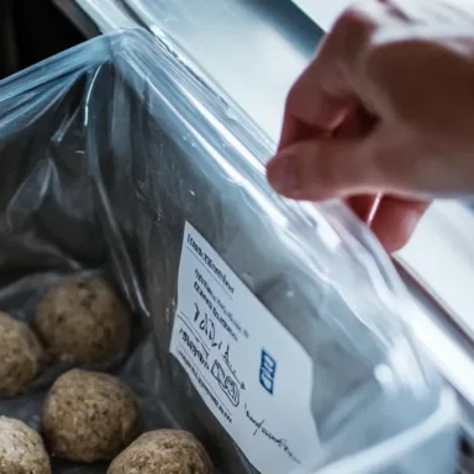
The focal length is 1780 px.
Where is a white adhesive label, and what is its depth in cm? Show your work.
Pixel: (243, 362)
Opposite edges: (185, 222), (294, 468)
Size in pixels = √((294 − 185)² + (468 − 222)²) = 269 px
Real size ≈ 10.3 cm
Distance = focal length × real size / size in pixels = 1780 × 10.3 / 269 = 68.2 cm
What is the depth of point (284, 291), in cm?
65.9
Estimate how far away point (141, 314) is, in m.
0.777
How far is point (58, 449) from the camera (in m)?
0.754
